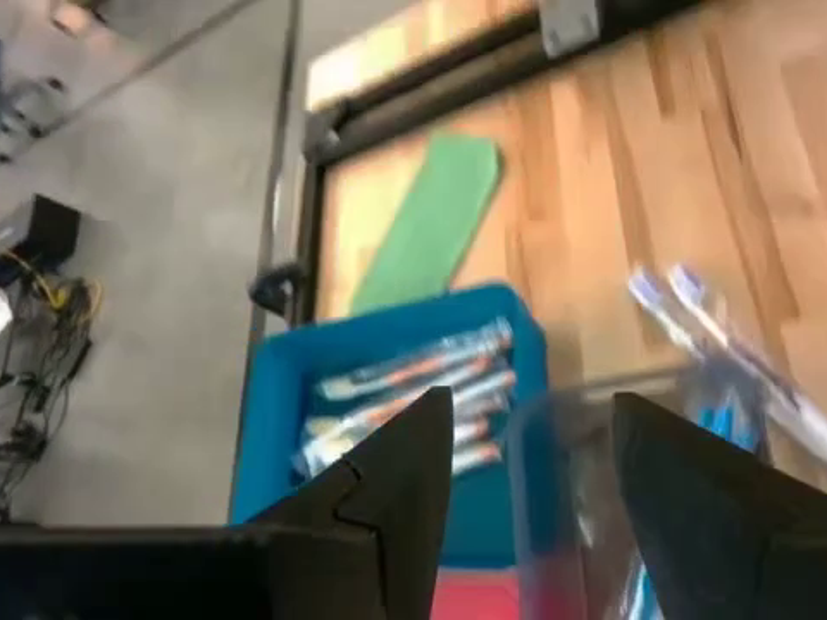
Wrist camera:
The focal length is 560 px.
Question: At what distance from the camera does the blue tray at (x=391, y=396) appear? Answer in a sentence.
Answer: The blue tray at (x=391, y=396) is at a depth of 461 mm.

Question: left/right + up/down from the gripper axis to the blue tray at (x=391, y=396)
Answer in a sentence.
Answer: The sideways and vertical offset from the gripper's axis to the blue tray at (x=391, y=396) is 86 mm left and 165 mm down.

